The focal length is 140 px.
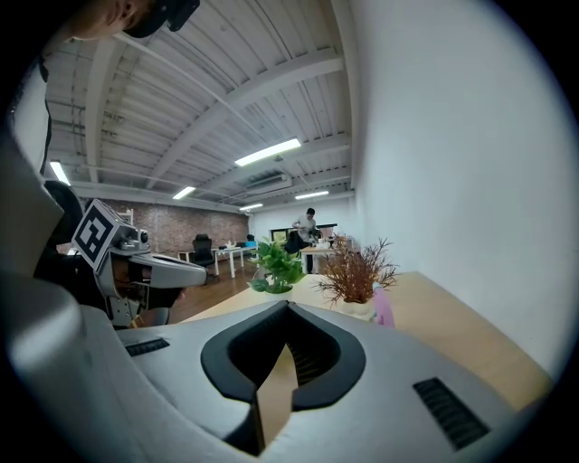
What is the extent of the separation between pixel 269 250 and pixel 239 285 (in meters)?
3.18

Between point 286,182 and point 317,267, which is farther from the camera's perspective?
point 286,182

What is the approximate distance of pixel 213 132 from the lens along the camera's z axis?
2.15 metres

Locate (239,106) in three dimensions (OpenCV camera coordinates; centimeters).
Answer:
(-65.9, -162.0, 136.0)

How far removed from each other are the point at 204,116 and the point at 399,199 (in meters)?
2.90

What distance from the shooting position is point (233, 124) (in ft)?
6.76

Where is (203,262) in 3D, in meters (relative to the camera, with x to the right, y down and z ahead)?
(-2.273, 0.858, 3.191)

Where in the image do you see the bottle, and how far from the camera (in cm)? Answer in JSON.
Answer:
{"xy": [383, 307], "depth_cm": 14.8}

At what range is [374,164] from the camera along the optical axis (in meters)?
1.60

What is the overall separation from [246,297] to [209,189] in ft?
15.09

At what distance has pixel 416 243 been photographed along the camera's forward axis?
0.78m

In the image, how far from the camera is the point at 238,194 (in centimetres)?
511.9

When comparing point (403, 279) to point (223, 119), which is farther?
point (223, 119)

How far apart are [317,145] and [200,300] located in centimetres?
415.9

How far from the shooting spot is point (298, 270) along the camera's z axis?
0.48m

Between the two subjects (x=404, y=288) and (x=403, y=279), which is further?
(x=403, y=279)

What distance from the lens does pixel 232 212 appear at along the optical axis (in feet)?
19.06

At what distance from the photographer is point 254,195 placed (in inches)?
208.55
